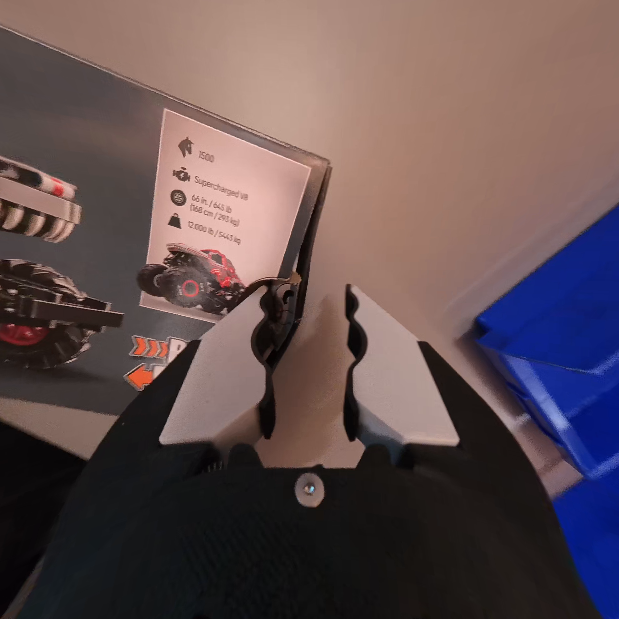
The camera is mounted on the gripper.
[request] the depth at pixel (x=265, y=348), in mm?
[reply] Close to 109mm.
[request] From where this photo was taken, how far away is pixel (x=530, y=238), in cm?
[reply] Somewhere near 22.0cm.
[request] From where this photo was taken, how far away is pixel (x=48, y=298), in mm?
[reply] The camera is 105mm from pixel (x=48, y=298).
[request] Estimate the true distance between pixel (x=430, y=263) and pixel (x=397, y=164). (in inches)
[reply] Estimated: 3.2in.
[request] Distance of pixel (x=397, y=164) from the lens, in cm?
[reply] About 18.9cm from the camera.
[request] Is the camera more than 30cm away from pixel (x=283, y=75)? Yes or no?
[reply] no
